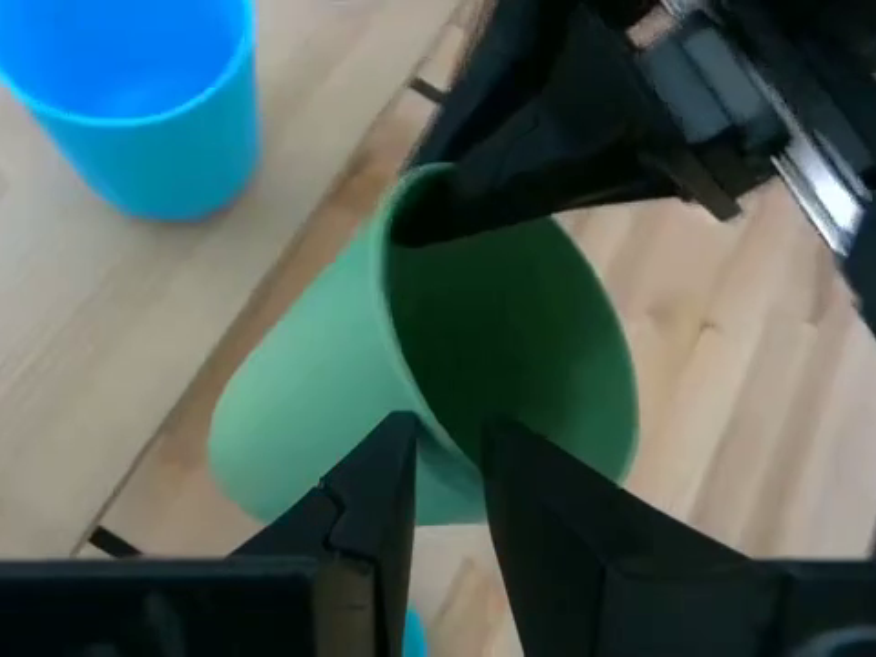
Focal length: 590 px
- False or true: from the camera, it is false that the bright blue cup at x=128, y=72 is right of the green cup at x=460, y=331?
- True
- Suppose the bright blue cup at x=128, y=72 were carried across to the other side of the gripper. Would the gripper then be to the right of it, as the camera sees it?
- No
